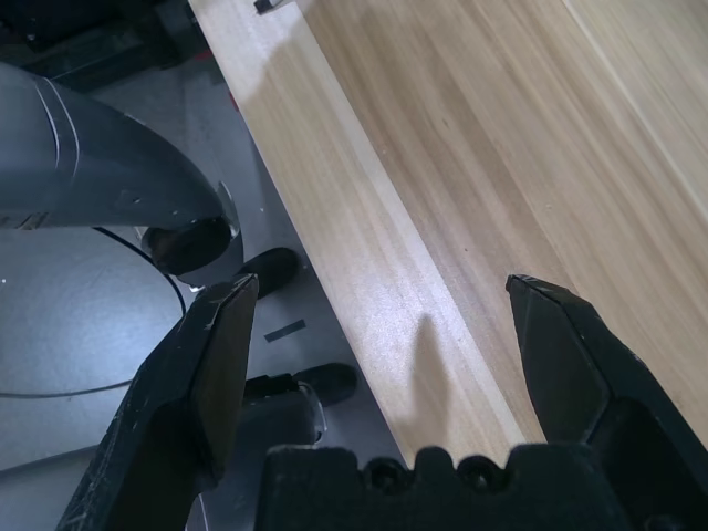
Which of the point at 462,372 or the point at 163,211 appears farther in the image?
the point at 163,211

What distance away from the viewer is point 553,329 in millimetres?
99

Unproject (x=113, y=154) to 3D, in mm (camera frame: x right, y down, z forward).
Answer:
(-173, -80, 317)

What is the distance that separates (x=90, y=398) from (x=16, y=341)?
7.43 inches

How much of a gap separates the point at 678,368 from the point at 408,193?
0.489 feet

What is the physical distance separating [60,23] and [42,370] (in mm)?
677

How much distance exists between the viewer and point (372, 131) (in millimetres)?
224

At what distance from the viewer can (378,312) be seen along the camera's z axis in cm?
20.5

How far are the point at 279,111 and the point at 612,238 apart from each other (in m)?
0.18

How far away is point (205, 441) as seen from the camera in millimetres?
85

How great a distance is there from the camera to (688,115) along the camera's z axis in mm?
223

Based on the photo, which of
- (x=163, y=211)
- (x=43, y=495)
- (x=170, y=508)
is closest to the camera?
(x=170, y=508)

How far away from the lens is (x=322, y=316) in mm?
768

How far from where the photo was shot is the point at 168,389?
79 mm

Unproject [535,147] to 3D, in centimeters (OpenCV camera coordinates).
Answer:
(9.5, -5.9, 22.1)

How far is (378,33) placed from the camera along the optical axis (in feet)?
0.78

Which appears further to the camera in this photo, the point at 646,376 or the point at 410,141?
the point at 410,141

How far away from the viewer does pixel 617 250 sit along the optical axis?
0.688ft

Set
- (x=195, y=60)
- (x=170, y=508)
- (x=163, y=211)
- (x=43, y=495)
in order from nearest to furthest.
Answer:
(x=170, y=508) → (x=43, y=495) → (x=163, y=211) → (x=195, y=60)

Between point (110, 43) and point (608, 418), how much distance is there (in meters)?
1.00

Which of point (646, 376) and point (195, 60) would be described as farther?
point (195, 60)

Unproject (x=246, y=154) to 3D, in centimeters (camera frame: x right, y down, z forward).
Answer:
(-19.8, -20.9, 83.4)
